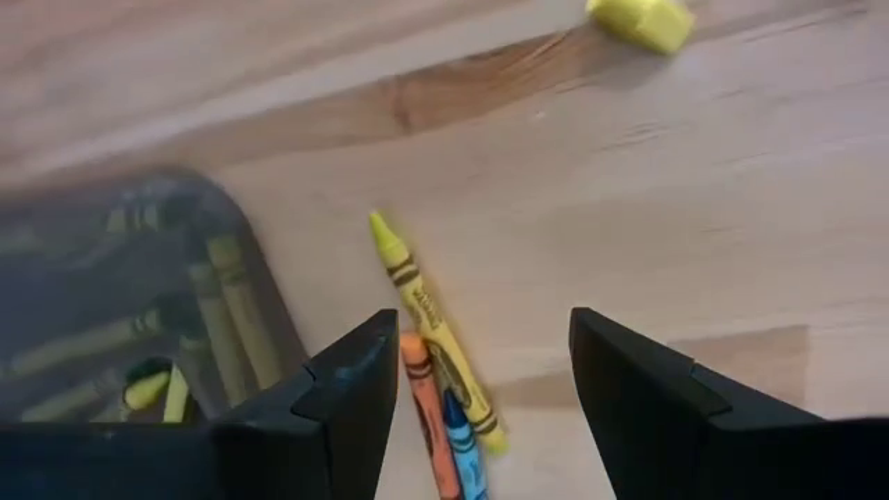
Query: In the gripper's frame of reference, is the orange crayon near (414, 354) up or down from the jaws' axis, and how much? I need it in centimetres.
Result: It's 2.5 centimetres down in the gripper's frame.
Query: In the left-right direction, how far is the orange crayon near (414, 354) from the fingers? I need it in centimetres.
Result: Should be 2.1 centimetres to the left.
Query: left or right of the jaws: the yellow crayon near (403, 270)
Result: Pretty sure it's left.
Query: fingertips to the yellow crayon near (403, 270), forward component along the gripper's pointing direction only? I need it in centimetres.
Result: The yellow crayon near (403, 270) is 3.0 centimetres ahead.
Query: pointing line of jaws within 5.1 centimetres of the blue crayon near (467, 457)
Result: No.
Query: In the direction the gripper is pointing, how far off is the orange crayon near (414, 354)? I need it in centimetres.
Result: 3.0 centimetres in the pointing direction.
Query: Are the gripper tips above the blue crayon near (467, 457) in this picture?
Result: Yes.
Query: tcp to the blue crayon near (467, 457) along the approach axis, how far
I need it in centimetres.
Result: Around 2.9 centimetres forward.
